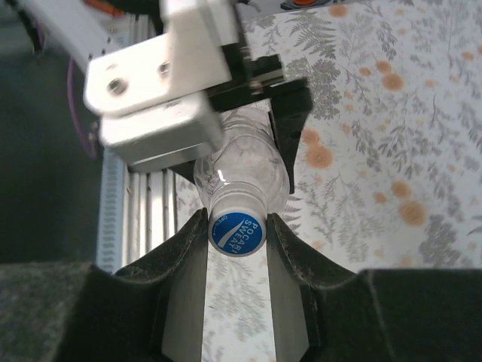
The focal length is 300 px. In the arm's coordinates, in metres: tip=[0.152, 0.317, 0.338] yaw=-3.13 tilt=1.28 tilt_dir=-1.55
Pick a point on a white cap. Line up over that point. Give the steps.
White cap: pixel (236, 231)
Going straight down, the gripper lands at: (239, 217)
Error right in the picture ≈ 0.002 m
Error up in the picture ≈ -0.015 m
Picture right, in the arm's axes = (cos(yaw), sin(yaw)) = (cos(-3.13), sin(-3.13)) = (-1.000, -0.012)
Picture up, in the arm's axes = (-sin(yaw), cos(yaw)) = (0.012, -1.000)
Move = error right · picture right + error up · picture up = 0.002 · (-1.000, -0.012) + (-0.015) · (0.012, -1.000) = (-0.002, 0.015) m
Goal = tip + move = (0.152, 0.317) + (-0.002, 0.015) = (0.150, 0.332) m
Length of the move = √((-0.002)² + 0.015²) = 0.015 m
Lined up to begin with (within 0.02 m)? 0.015 < 0.02, so yes
